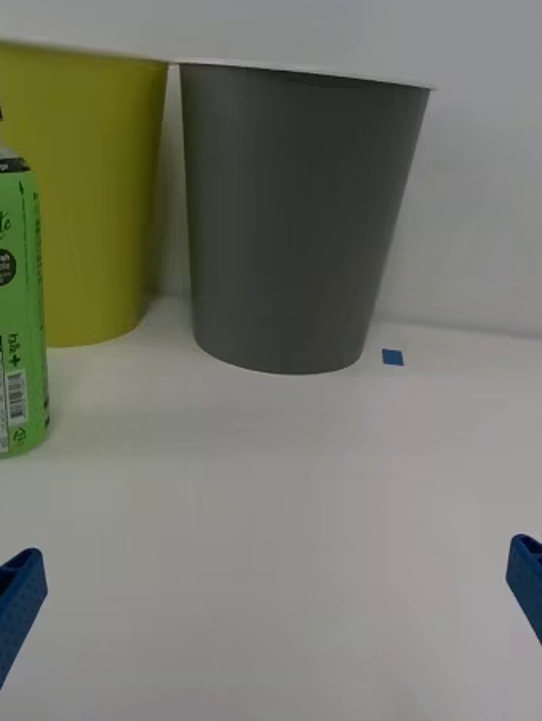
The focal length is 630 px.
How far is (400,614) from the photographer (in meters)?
0.284

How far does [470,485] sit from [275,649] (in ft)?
0.615

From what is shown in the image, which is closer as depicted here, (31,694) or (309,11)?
(31,694)

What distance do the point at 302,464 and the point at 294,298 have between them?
150 mm

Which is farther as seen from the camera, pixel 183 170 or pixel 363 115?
pixel 183 170

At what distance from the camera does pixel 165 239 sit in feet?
2.151

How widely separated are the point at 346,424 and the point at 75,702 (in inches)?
10.63

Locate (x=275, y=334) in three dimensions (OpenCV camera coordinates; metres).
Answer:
(0.004, -0.020, 0.508)

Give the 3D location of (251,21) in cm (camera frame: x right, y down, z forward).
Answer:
(-1.7, -30.2, 56.4)

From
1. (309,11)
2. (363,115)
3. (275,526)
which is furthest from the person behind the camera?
(309,11)

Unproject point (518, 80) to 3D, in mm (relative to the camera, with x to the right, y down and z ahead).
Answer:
(226, -255, 572)

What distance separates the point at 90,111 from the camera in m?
0.449

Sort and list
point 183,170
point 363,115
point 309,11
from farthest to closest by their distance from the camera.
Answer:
1. point 183,170
2. point 309,11
3. point 363,115

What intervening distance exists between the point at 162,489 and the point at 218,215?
22.5cm

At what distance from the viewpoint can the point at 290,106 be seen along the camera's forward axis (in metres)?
0.420

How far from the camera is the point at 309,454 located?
1.336ft

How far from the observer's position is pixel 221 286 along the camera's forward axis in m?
0.510

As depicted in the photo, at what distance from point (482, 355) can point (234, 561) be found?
0.394 m

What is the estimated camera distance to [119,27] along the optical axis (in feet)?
1.876

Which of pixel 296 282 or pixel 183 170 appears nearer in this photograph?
pixel 296 282

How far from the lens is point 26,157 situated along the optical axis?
44.8 centimetres

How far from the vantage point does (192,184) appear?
499 millimetres

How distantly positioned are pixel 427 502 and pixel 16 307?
0.258 metres
